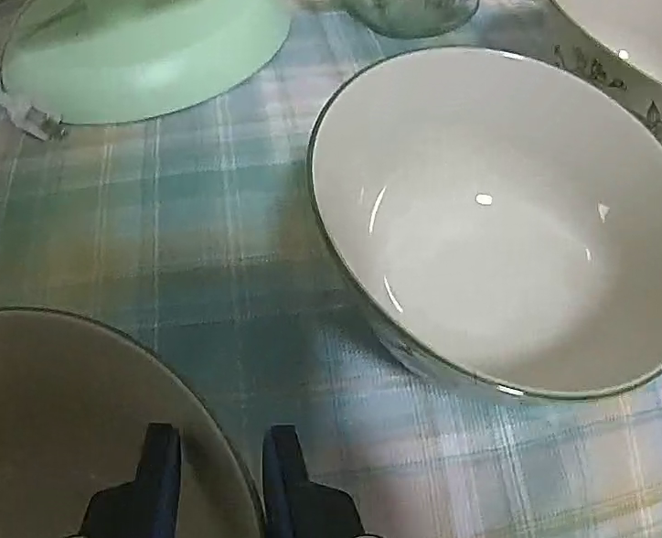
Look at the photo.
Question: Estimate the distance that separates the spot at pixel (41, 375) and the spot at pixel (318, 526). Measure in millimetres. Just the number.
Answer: 82

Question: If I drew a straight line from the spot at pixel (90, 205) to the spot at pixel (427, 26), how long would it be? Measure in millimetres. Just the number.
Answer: 209

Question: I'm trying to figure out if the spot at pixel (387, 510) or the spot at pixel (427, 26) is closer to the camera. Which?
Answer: spot at pixel (387, 510)

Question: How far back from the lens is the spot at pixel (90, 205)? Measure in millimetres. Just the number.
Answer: 227

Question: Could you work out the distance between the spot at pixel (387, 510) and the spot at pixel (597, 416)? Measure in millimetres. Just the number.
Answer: 86

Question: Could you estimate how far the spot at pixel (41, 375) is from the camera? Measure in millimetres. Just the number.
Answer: 124

